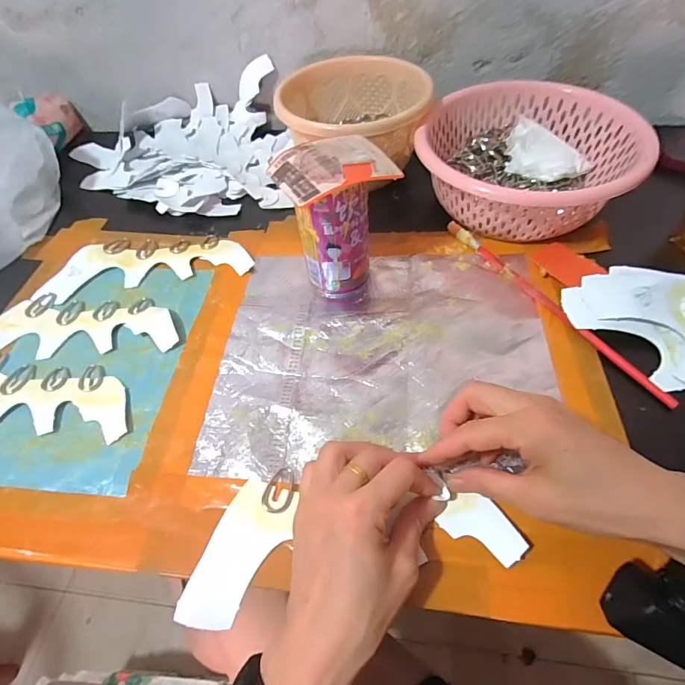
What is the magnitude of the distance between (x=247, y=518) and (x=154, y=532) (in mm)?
65

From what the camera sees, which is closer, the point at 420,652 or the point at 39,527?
the point at 39,527

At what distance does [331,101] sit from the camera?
538 mm

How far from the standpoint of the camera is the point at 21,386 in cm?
36.4

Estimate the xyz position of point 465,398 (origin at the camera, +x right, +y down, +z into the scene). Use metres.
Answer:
(0.084, 0.038, 0.286)

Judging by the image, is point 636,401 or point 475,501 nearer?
point 475,501

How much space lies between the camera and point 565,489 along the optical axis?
0.764 feet

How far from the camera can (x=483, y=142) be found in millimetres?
503

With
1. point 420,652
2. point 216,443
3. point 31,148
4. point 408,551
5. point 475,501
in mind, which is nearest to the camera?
point 408,551

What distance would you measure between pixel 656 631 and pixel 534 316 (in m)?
0.243

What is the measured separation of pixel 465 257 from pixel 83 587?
3.392 feet

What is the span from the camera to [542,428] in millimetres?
241

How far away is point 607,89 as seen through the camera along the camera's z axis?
0.538m

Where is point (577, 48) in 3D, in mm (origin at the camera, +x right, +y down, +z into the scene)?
(285, -358, 510)

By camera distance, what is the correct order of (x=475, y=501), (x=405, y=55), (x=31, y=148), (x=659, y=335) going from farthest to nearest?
(x=405, y=55)
(x=31, y=148)
(x=659, y=335)
(x=475, y=501)

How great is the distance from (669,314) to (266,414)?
13.73 inches

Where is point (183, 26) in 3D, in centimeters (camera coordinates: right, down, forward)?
(-20.9, -41.7, 55.3)

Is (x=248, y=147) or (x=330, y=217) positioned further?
(x=248, y=147)

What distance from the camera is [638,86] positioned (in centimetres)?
53.3

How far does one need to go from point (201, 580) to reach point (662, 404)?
367 millimetres

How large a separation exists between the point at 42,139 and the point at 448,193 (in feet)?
1.585

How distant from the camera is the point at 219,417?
1.116 ft

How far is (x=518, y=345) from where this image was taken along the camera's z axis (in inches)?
14.53
